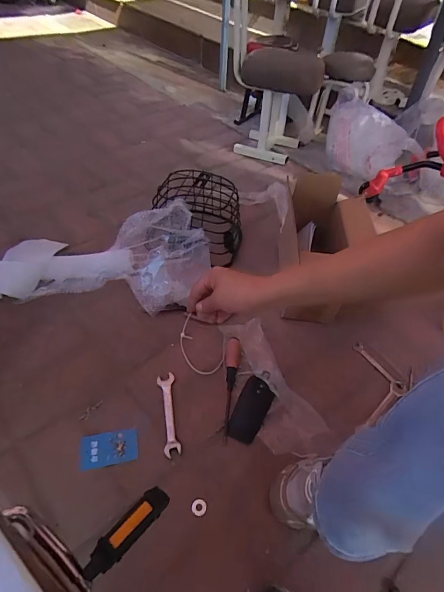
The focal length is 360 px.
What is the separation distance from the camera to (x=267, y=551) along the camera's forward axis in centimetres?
50.9

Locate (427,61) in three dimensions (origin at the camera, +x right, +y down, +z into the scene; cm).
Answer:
(70.1, -80.0, 122.7)

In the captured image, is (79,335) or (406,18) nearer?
(79,335)

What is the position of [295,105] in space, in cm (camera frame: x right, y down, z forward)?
(24.8, -64.6, 122.0)

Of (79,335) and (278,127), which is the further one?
(278,127)

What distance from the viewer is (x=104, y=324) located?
75.5 centimetres

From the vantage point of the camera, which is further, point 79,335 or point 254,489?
point 79,335

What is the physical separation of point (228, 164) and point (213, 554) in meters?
1.127

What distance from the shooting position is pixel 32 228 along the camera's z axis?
92.8cm

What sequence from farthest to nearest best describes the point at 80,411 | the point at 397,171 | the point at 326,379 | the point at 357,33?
1. the point at 357,33
2. the point at 397,171
3. the point at 326,379
4. the point at 80,411

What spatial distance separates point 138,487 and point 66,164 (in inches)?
38.99

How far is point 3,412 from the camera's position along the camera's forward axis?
2.025 feet

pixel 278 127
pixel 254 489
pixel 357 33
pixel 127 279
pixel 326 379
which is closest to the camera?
pixel 254 489

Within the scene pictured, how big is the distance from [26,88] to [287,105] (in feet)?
3.772

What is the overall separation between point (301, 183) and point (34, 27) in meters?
2.250

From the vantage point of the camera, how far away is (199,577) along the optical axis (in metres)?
0.484

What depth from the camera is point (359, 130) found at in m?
1.040

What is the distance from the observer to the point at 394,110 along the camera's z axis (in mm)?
1313

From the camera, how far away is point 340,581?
49.5 cm

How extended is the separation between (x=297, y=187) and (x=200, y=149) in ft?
1.968

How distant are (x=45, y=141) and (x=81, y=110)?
0.856 ft

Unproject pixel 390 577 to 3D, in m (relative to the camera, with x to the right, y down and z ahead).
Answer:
(0.234, 0.391, 0.500)

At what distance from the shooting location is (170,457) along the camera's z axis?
1.923 feet
